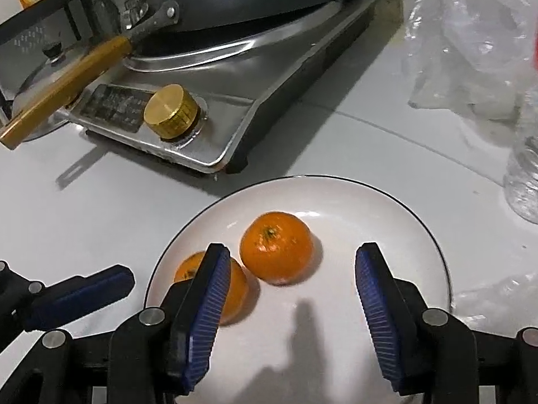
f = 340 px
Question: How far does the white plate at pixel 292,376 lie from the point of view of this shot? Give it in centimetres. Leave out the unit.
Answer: 16.0

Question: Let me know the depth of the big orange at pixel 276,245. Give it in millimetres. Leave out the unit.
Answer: 187

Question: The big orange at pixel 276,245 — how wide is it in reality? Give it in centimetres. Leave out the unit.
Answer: 4.2

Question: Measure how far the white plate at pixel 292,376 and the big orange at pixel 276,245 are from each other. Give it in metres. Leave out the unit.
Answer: 0.076

